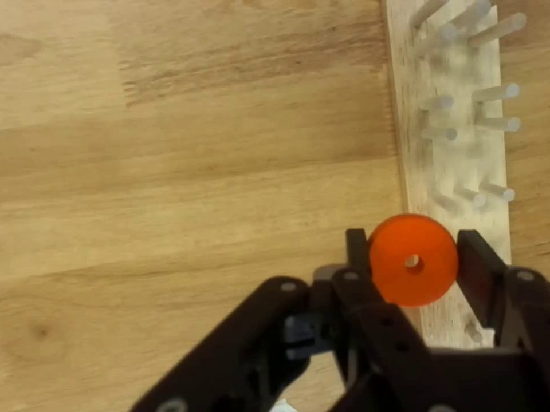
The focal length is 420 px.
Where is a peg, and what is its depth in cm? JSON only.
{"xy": [505, 92], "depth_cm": 19.4}
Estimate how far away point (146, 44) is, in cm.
20.6
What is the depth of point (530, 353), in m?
0.088
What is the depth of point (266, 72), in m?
0.213
